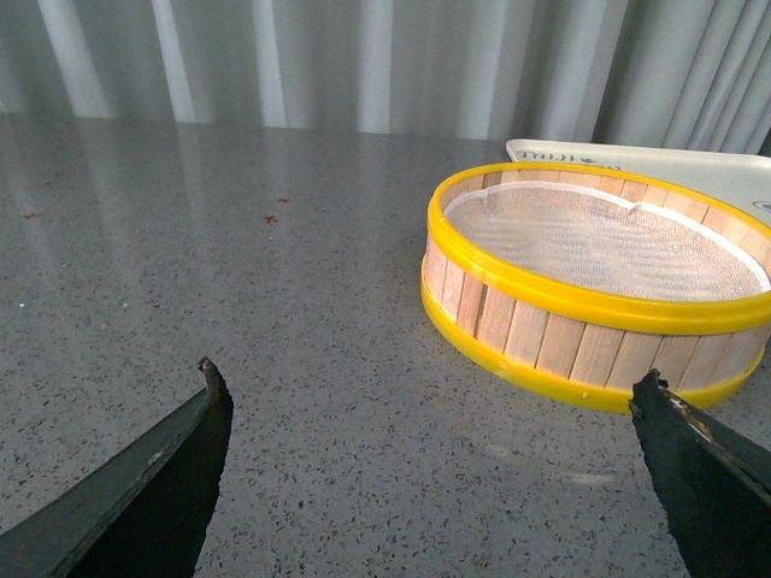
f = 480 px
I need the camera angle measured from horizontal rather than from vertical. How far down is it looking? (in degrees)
around 31 degrees

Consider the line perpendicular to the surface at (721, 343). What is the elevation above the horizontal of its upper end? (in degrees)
around 0 degrees

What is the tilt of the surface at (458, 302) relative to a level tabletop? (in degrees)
around 89 degrees

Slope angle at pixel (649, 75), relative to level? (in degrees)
around 85 degrees

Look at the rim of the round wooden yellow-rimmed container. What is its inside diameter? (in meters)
around 0.212 m

